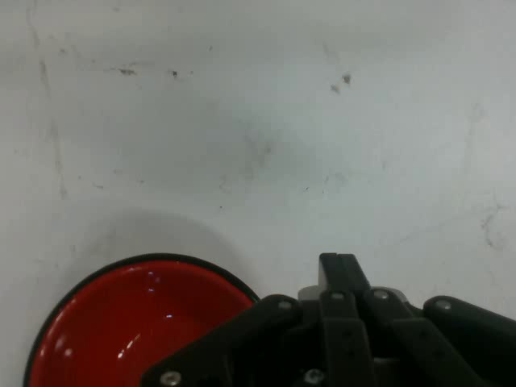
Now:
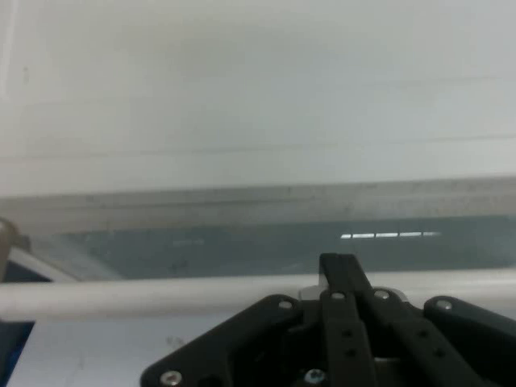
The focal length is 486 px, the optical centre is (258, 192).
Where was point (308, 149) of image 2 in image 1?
out of view
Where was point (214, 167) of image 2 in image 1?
out of view
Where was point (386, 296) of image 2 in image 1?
on the gripper
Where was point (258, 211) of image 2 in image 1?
out of view
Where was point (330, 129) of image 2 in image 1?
out of view
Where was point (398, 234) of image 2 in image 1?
out of view
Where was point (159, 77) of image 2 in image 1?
out of view
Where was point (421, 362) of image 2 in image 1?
on the gripper
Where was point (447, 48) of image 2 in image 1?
out of view
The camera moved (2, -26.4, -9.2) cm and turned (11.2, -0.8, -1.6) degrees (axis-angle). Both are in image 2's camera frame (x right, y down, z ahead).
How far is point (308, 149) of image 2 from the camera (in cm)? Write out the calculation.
In image 1: out of view, so can't triangulate
Depth ~ 24.1 cm
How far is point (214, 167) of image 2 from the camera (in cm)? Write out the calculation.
In image 1: out of view, so can't triangulate
Depth ~ 24.0 cm
